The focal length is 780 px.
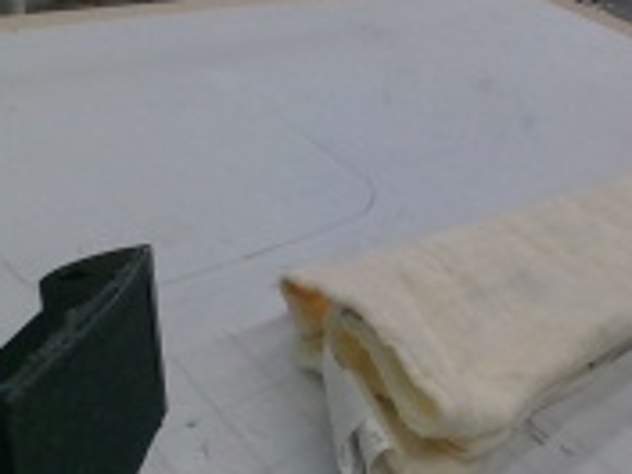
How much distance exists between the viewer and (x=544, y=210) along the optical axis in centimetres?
28.6

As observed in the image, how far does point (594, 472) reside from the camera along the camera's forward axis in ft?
0.676

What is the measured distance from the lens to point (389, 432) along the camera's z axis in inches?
7.60

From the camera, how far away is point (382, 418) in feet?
0.641

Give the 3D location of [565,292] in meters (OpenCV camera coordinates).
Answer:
(0.080, 0.018, 0.244)

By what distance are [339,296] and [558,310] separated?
0.240ft

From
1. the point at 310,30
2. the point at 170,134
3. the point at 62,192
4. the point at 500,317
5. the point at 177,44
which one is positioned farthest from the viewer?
the point at 310,30

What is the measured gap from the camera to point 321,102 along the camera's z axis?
0.390 m

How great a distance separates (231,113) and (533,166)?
14.3 centimetres

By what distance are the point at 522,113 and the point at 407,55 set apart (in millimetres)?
87

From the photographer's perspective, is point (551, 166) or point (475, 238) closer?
point (475, 238)

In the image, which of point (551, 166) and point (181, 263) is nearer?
point (181, 263)

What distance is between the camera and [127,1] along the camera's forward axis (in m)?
2.408

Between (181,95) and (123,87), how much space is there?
0.027 m

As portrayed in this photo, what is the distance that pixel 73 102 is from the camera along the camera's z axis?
14.10 inches

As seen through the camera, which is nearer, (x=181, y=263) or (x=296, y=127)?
(x=181, y=263)

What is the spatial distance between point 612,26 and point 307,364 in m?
0.486

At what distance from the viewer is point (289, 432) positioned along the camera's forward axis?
20.9 centimetres

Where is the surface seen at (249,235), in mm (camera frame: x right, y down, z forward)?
(-23, -1, 286)

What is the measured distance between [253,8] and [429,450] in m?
0.371

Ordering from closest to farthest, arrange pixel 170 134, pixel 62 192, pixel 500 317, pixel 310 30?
pixel 500 317, pixel 62 192, pixel 170 134, pixel 310 30

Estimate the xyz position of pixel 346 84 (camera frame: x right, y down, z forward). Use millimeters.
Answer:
(17, -81, 415)

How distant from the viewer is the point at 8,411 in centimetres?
6.7
